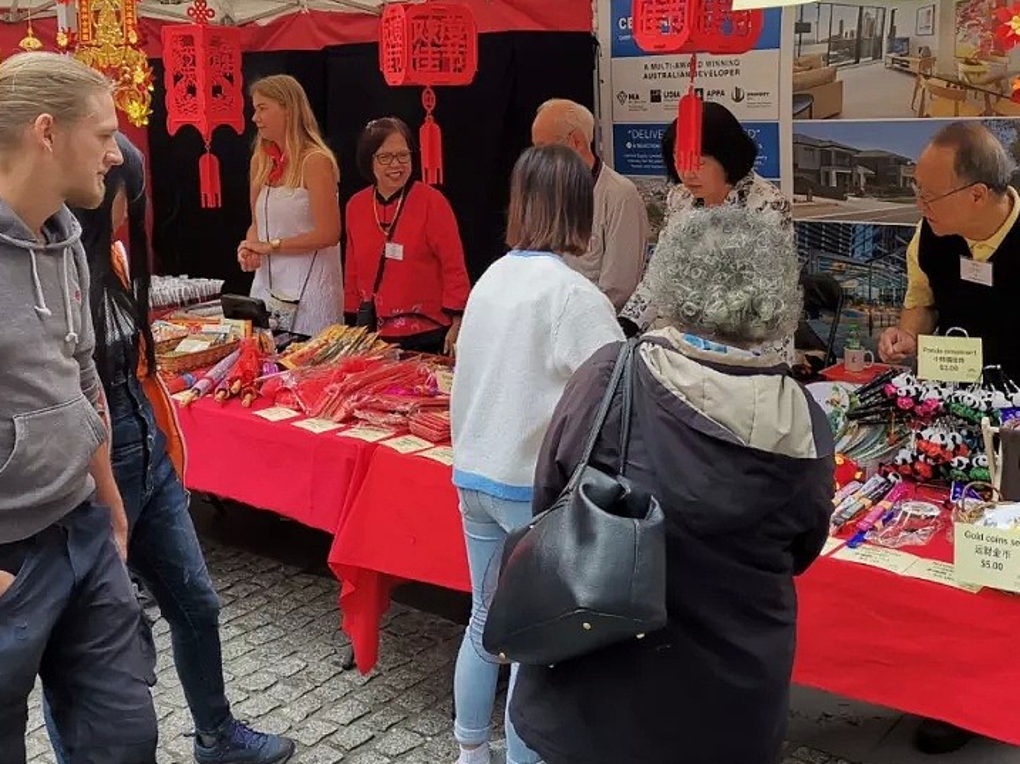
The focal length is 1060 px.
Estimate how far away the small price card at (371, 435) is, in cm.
316.4
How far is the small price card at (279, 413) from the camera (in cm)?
342.4
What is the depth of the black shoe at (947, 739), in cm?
277.7
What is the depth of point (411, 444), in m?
3.039
